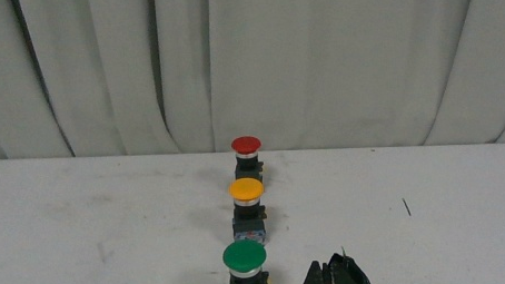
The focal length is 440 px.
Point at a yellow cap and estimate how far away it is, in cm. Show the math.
Pixel: (245, 189)
Edge pixels: (229, 189), (263, 189)
Size in the image = 263 - 229 = 34 px
Actual size ≈ 3.6 cm
Depth = focal length × actual size / size in the image = 440 × 3.6 / 34 = 46.6 cm
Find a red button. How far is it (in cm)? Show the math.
Pixel: (243, 145)
Edge pixels: (231, 145), (260, 145)
Size in the image = 260 - 231 = 29 px
Actual size ≈ 3.7 cm
Depth = focal length × actual size / size in the image = 440 × 3.7 / 29 = 56.1 cm
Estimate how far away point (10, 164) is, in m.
0.69
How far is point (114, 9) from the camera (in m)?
0.55
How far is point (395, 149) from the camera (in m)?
0.69
